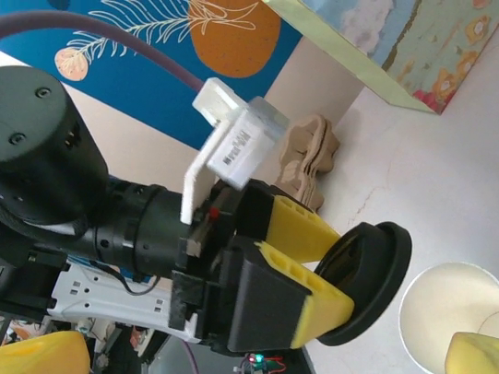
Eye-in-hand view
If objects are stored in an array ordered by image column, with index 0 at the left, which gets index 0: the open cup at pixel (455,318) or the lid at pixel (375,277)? The lid
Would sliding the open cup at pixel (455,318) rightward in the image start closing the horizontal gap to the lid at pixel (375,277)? No
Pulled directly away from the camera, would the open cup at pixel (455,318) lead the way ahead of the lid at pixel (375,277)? Yes
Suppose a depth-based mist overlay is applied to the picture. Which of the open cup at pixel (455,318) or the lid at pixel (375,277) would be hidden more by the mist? The open cup
